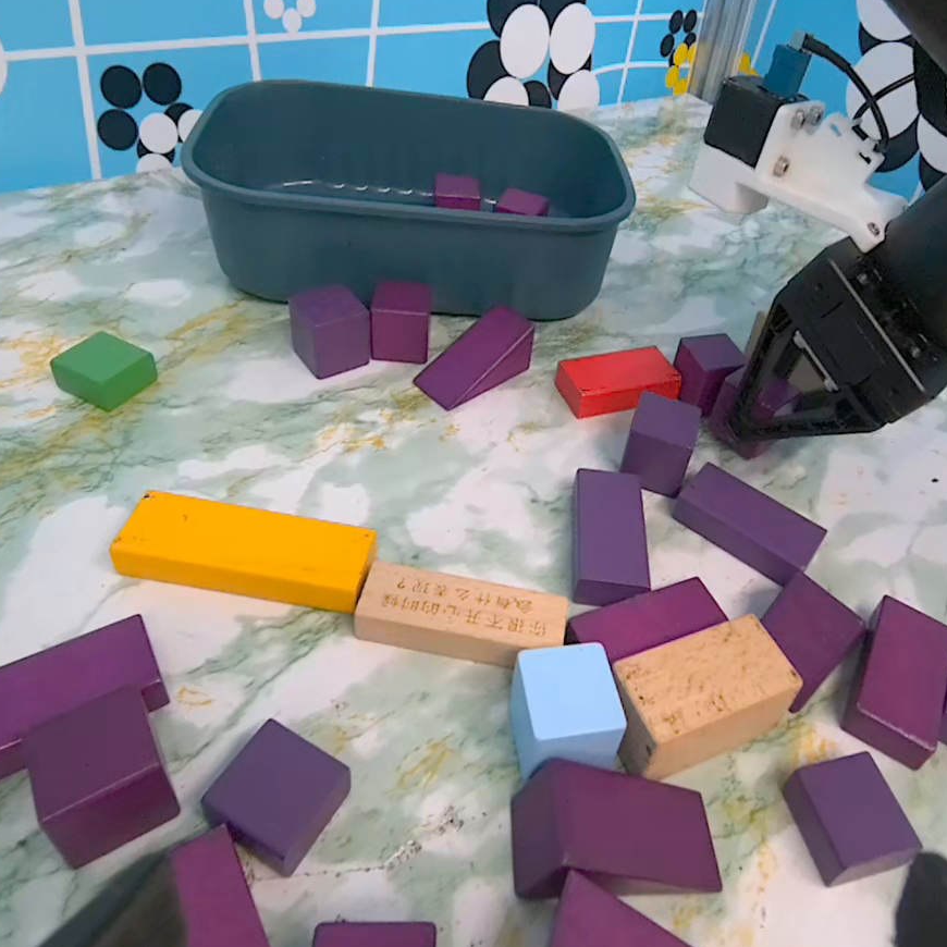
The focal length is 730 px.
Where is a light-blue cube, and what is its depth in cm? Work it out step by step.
Location: (566, 697)
Edge pixels: (511, 715), (620, 704)
Size in pixels = sqrt((620 - 511)**2 + (715 - 704)**2) = 110 px
Physical size ~ 3.5 cm
Depth = focal length * physical size / size in pixels = 730 * 3.5 / 110 = 23.2 cm
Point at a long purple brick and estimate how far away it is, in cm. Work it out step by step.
Location: (899, 692)
Edge pixels: (860, 669), (946, 696)
Size in pixels = sqrt((946 - 860)**2 + (696 - 669)**2) = 90 px
Physical size ~ 3.2 cm
Depth = focal length * physical size / size in pixels = 730 * 3.2 / 90 = 26.0 cm
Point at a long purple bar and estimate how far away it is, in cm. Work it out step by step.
Location: (602, 824)
Edge pixels: (512, 830), (708, 823)
Size in pixels = sqrt((708 - 512)**2 + (830 - 823)**2) = 196 px
Physical size ~ 6.3 cm
Depth = focal length * physical size / size in pixels = 730 * 6.3 / 196 = 23.5 cm
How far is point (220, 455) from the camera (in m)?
0.325
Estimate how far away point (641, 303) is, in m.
0.470
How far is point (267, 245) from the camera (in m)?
0.377
